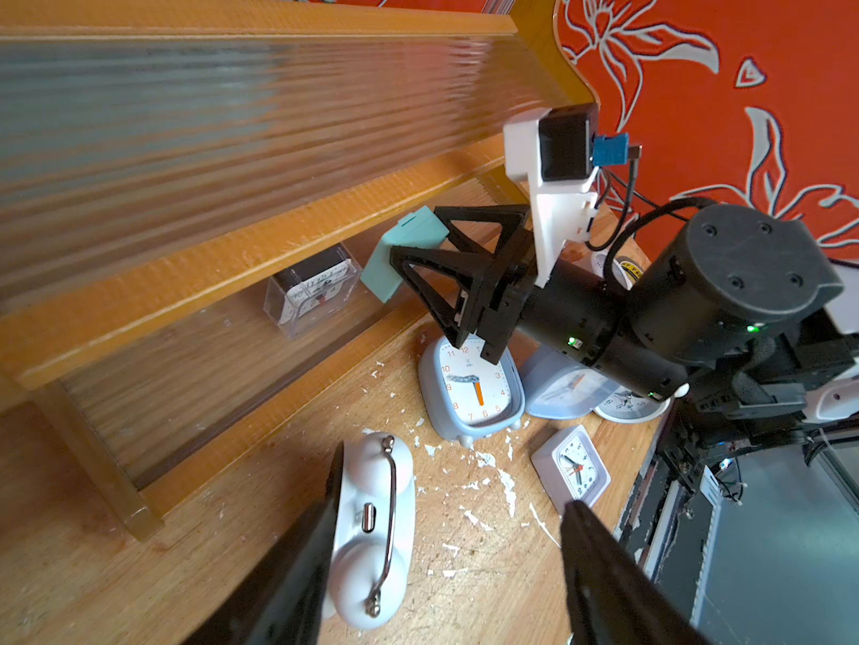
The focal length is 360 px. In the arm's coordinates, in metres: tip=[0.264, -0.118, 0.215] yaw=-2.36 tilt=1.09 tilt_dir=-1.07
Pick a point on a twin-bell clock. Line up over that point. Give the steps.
Twin-bell clock: at (373, 531)
Where the gripper would land: (304, 536)
Gap right in the image ≈ 0.020 m
Gap up in the image ≈ 0.000 m
Image right, in the arm's axes = (cos(yaw), sin(yaw)) = (cos(-2.36), sin(-2.36)) = (-0.710, -0.704)
Image up, in the arm's axes = (-sin(yaw), cos(yaw)) = (0.704, -0.710)
Move = gap right × image right + gap up × image up = 0.020 × (-0.710, -0.704) + 0.000 × (0.704, -0.710) = (-0.014, -0.014) m
Goal = tip + move = (0.264, -0.118) + (-0.014, -0.014) = (0.250, -0.132) m
Length of the move = √((-0.014)² + (-0.014)²) = 0.01980 m
Lined up to begin with (within 0.02 m)? 0.01980 < 0.02, so yes
